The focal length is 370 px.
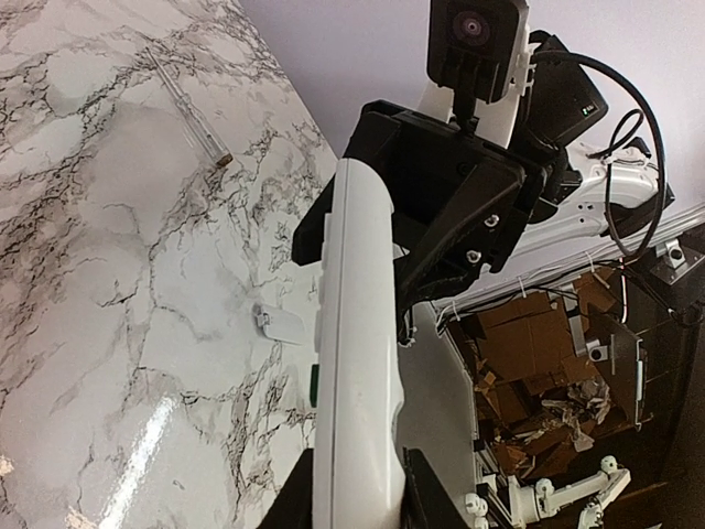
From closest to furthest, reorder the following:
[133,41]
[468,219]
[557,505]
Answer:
[468,219]
[133,41]
[557,505]

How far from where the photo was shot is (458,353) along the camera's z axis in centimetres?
88.8

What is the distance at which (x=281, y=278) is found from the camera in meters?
0.33

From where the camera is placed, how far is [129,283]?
0.18 m

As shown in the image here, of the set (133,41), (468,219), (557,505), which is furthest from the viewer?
(557,505)

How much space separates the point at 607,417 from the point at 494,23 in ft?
12.38

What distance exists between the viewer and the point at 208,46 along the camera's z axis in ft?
1.12

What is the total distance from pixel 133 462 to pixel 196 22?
43.1 centimetres

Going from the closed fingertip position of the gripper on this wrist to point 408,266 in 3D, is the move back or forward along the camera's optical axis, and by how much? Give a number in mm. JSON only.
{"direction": "forward", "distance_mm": 43}

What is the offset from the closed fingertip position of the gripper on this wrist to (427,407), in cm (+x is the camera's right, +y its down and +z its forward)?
(10.5, 15.7, 45.4)

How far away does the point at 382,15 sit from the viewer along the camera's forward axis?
0.49 m

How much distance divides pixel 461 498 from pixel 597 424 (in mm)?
3223

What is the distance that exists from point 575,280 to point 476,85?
70.6 centimetres

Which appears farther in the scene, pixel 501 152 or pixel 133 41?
pixel 133 41

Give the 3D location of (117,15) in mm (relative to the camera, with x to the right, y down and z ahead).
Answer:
(-207, -219, 219)

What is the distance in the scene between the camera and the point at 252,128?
1.228ft

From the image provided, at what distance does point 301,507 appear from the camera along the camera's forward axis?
6.4 cm

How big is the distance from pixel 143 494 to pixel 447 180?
0.711ft

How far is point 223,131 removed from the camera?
0.32 meters

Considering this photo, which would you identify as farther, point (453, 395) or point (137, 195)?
point (453, 395)

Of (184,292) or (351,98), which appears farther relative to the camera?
(351,98)

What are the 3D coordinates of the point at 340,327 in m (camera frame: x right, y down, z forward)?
(-0.004, 0.012, 0.081)

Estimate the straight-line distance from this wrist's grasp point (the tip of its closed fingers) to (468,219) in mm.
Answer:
98

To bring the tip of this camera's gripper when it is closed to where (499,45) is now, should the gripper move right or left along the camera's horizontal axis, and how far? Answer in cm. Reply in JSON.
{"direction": "right", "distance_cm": 5.5}

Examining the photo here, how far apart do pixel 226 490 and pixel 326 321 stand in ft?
0.57

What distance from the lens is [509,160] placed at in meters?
0.16

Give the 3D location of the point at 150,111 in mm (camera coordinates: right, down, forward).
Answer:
(-161, -123, 237)
